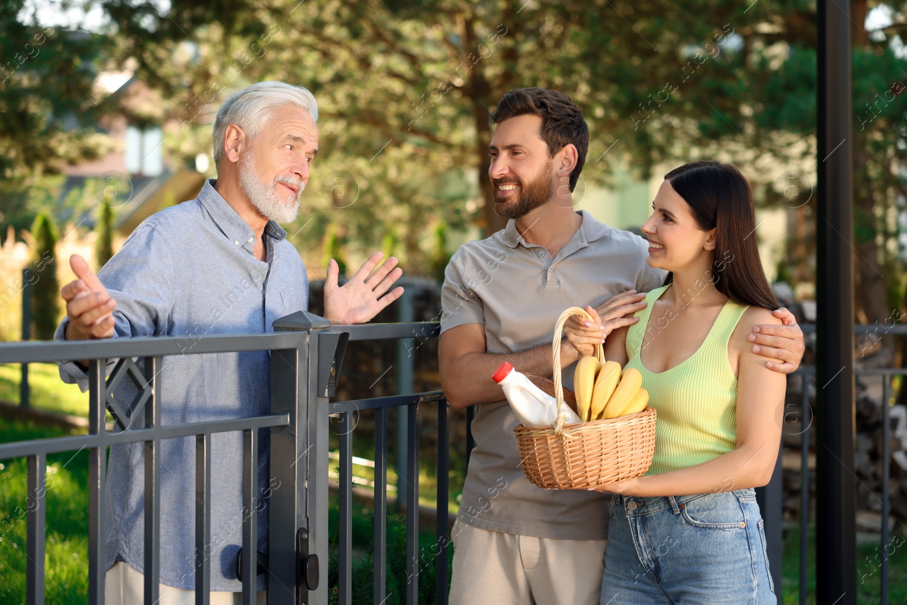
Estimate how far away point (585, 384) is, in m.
2.00
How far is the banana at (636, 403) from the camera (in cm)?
198.8
